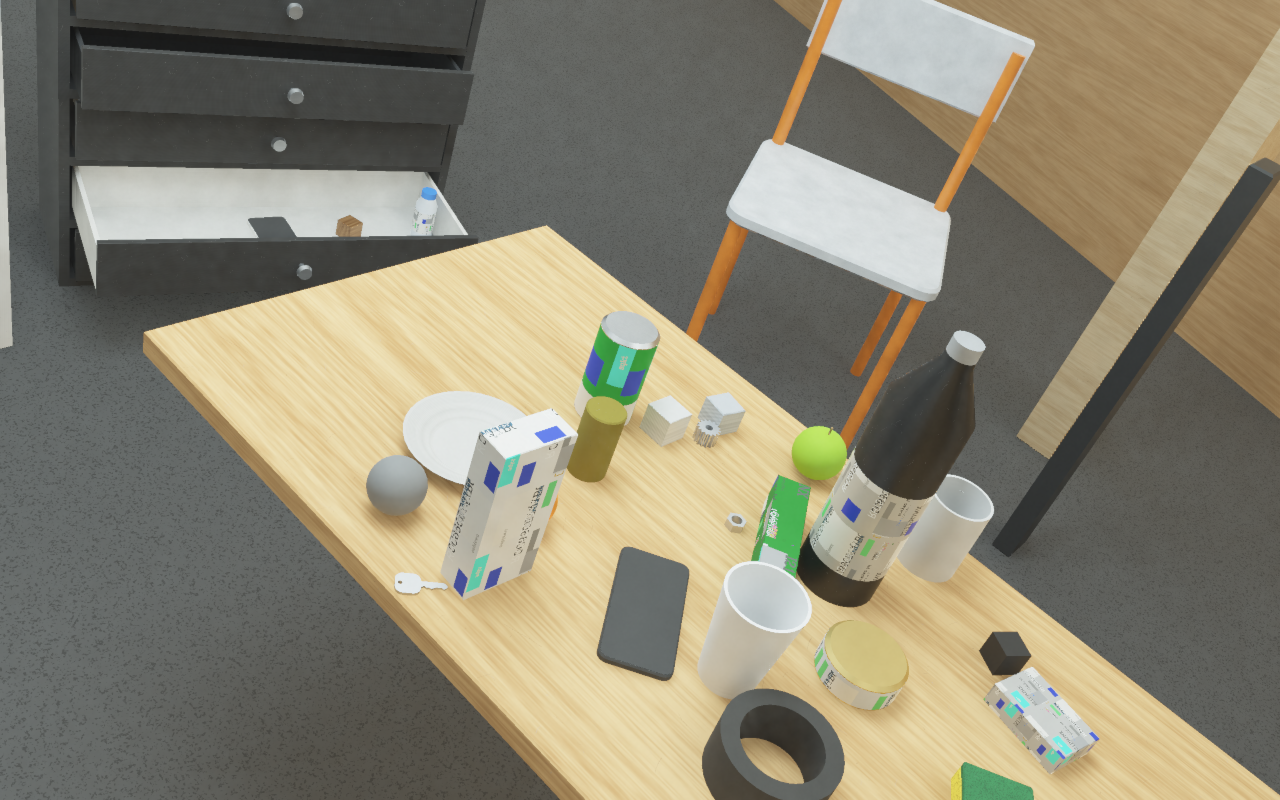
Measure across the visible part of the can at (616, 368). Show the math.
Real span: about 6.3 cm
Edges: (589, 359), (645, 378)
Span in the image = sqrt((645 - 589)^2 + (378 - 359)^2) = 59 px
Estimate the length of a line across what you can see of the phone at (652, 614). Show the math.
Real span: about 7.1 cm
Edges: (608, 604), (681, 622)
Span in the image = sqrt((681 - 608)^2 + (622 - 604)^2) = 75 px
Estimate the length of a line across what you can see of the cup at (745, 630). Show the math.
Real span: about 6.8 cm
Edges: (712, 619), (788, 644)
Span in the image = sqrt((788 - 712)^2 + (644 - 619)^2) = 80 px
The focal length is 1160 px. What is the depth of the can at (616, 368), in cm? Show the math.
Depth = focal length * real span / span in the image = 1160 * 6.3 / 59 = 123.9 cm
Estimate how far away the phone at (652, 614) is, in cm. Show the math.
Depth = focal length * real span / span in the image = 1160 * 7.1 / 75 = 109.8 cm
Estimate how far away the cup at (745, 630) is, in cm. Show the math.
Depth = focal length * real span / span in the image = 1160 * 6.8 / 80 = 98.6 cm
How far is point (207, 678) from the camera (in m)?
1.63
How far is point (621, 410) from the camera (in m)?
1.19
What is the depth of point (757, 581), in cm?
104.1
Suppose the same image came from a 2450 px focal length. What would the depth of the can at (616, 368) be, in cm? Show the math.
Depth = focal length * real span / span in the image = 2450 * 6.3 / 59 = 261.6 cm
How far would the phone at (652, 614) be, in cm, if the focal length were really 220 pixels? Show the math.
Depth = focal length * real span / span in the image = 220 * 7.1 / 75 = 20.8 cm
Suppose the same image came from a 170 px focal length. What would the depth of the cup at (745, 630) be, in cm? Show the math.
Depth = focal length * real span / span in the image = 170 * 6.8 / 80 = 14.4 cm
